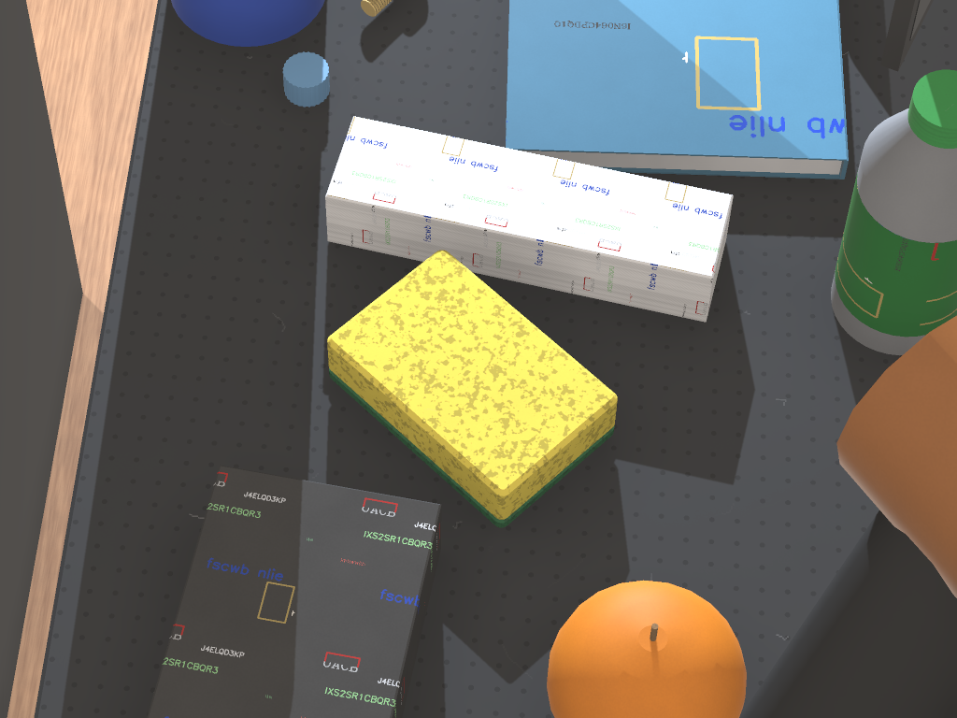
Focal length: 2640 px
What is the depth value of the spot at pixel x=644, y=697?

approximately 993 mm

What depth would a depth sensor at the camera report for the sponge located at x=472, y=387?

approximately 1109 mm

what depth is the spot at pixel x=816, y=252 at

approximately 1186 mm

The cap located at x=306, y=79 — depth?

approximately 1217 mm

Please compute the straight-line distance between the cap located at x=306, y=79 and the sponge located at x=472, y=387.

approximately 193 mm

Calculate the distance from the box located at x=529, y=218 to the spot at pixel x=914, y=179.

approximately 175 mm

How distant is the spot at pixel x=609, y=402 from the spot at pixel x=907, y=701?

approximately 376 mm

